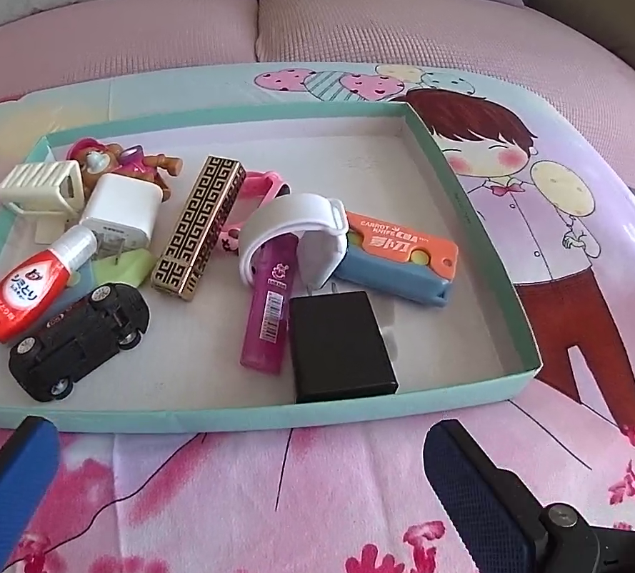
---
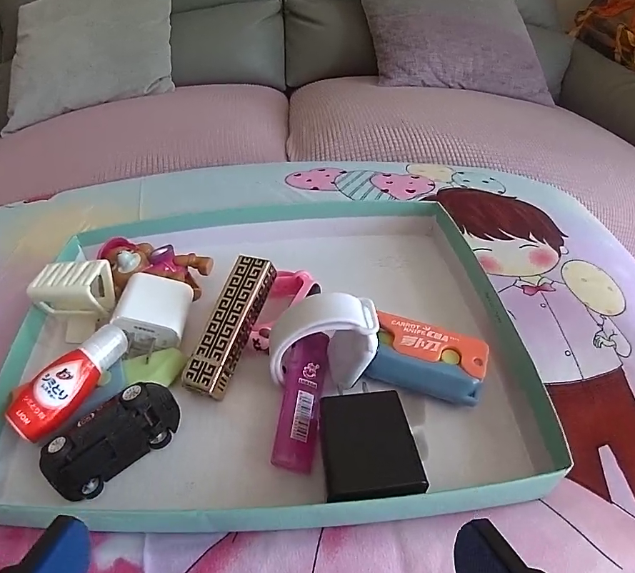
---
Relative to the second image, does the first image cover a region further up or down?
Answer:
down
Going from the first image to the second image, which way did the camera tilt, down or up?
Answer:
up
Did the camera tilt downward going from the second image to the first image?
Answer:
yes
